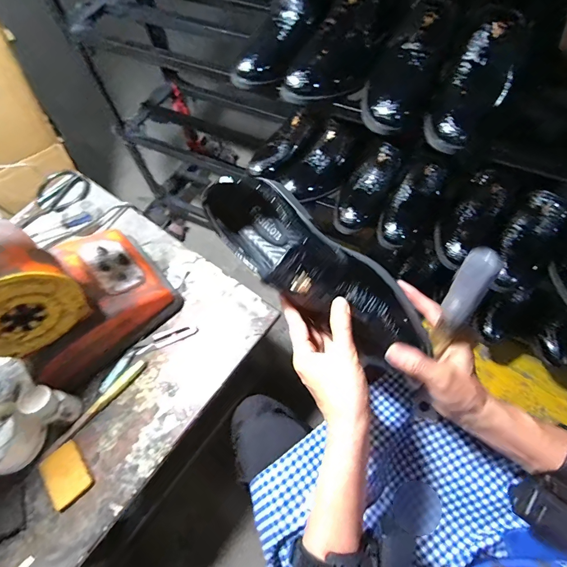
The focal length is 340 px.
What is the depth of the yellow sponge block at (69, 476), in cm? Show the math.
Edge pixels: (53, 451), (76, 500)
Physical size across the view ≈ 7.4 cm
Size in the image = √((76 − 53)² + (500 − 451)²) = 54 px
Depth = focal length × physical size ÷ size in the image = 340 × 7.4 ÷ 54 = 46.6 cm
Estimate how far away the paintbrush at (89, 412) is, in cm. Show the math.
Edge pixels: (40, 463), (143, 360)
Physical size across the view ≈ 21.6 cm
Size in the image = √((143 − 40)² + (463 − 360)²) = 146 px
Depth = focal length × physical size ÷ size in the image = 340 × 21.6 ÷ 146 = 50.3 cm
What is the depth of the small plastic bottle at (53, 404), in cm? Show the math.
Edge pixels: (22, 395), (78, 417)
Physical size across the view ≈ 8.4 cm
Size in the image = √((78 − 22)² + (417 − 395)²) = 60 px
Depth = focal length × physical size ÷ size in the image = 340 × 8.4 ÷ 60 = 47.6 cm
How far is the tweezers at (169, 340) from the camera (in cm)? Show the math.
Edge pixels: (133, 350), (197, 327)
Physical size across the view ≈ 11.3 cm
Size in the image = √((197 − 133)² + (350 − 327)²) = 68 px
Depth = focal length × physical size ÷ size in the image = 340 × 11.3 ÷ 68 = 56.5 cm
